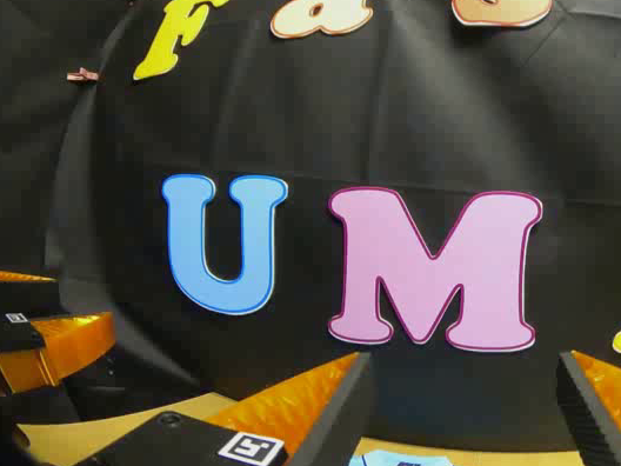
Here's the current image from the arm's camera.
[request] I need to know: is the surface at x=399, y=51 over 27 cm from the camera? Reply YES or NO.
[reply] YES
[request] What is the distance between the camera and the surface at x=204, y=397?
[reply] 88.2 cm
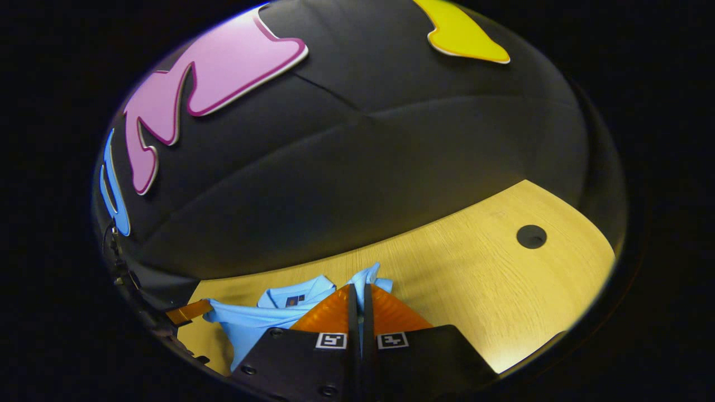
[request] I need to know: is the surface at x=379, y=240 over 60 cm from the camera? Reply YES or NO.
[reply] NO
[request] What is the distance between the camera and the surface at x=276, y=293?
[reply] 27.8 cm
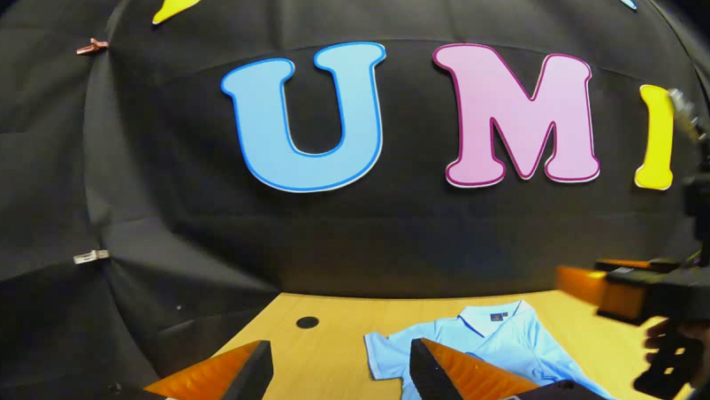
[request] I need to know: is the surface at x=572, y=213 over 80 cm from the camera? Reply YES or NO.
[reply] NO
[request] What is the distance between the camera and the surface at x=302, y=91?
[reply] 49.3 cm
